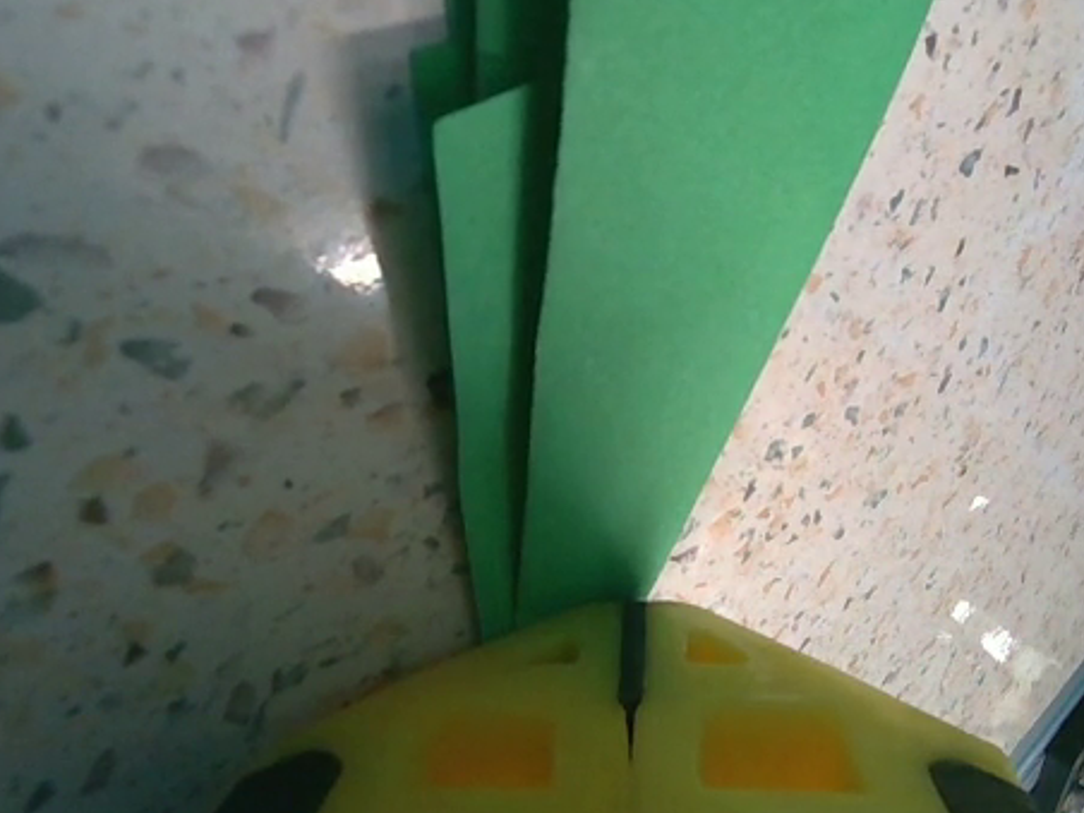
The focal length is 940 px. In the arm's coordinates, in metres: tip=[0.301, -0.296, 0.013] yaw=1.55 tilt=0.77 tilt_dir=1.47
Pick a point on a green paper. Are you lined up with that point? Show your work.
Green paper: at (691, 97)
Going straight down, the gripper lands at: (609, 634)
Gap right in the image ≈ 0.003 m
Gap up in the image ≈ 0.057 m
Image right, in the arm's axes = (cos(yaw), sin(yaw)) = (cos(1.55), sin(1.55)) = (0.021, 1.000)
Image up, in the arm's axes = (-sin(yaw), cos(yaw)) = (-1.000, 0.021)
Move = gap right × image right + gap up × image up = 0.003 × (0.021, 1.000) + 0.057 × (-1.000, 0.021) = (-0.057, 0.004) m
Target = tip + move = (0.301, -0.296) + (-0.057, 0.004) = (0.244, -0.292) m
Length of the move = √((-0.057)² + 0.004²) = 0.057 m
Lined up (within 0.02 m)? 0.057 ≥ 0.02, so no
